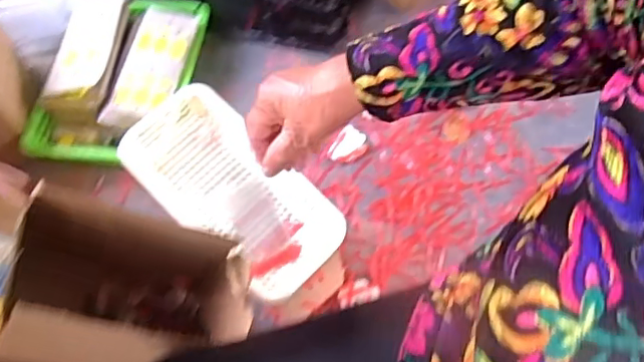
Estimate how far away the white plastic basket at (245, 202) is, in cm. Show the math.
Endpoints: (149, 112), (315, 272)
Real span ≈ 27.6 cm
Span in pixels = √((315 − 149)² + (272 − 112)²) = 231 px
Focal length ≈ 580 px
Depth = focal length × real span ÷ span in pixels = 580 × 27.6 ÷ 231 = 69.3 cm
